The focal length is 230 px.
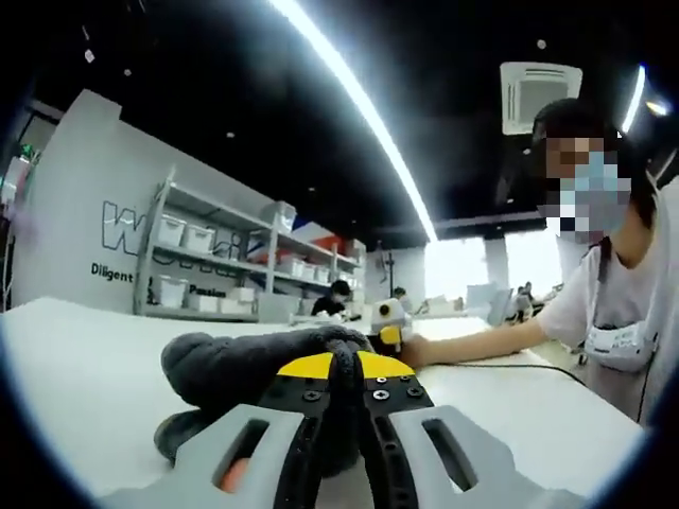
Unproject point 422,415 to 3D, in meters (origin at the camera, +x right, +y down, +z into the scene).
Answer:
(0.027, 0.055, 0.059)

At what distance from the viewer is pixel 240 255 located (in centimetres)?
304.0

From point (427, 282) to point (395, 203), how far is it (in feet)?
9.278

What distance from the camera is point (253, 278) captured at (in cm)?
315.8

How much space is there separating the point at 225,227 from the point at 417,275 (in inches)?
200.95

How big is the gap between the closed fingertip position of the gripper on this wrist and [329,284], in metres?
3.923

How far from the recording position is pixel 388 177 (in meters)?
3.396

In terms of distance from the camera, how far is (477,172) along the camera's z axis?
303.5cm

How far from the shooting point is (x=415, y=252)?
20.878 ft

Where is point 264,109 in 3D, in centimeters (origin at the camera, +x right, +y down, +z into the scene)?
(-84.8, -155.2, 194.9)

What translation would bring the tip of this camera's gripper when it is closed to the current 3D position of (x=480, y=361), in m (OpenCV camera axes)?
(0.299, 0.182, 0.259)

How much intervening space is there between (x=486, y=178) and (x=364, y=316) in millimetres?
3336

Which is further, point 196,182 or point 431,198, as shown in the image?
point 431,198

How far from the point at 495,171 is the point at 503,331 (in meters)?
3.645

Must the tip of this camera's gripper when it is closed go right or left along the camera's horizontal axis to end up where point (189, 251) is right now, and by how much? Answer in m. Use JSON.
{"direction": "left", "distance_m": 1.442}

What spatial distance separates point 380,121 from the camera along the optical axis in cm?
192.6

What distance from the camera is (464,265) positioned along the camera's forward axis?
558.0 cm

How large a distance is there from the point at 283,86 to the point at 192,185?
5.645 feet

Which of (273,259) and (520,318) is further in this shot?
(520,318)

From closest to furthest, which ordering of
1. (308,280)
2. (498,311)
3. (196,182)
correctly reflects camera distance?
(498,311) → (196,182) → (308,280)

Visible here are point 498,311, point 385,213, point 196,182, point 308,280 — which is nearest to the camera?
point 498,311

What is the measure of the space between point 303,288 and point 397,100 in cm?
344.5

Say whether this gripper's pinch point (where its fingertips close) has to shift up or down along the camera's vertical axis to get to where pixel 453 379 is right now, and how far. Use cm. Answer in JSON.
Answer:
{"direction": "down", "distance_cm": 16.5}

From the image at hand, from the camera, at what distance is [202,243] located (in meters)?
1.899

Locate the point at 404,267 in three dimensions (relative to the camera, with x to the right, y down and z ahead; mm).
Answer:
(1776, 393, 6391)

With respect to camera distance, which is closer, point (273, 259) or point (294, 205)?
point (273, 259)

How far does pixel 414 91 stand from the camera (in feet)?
5.810
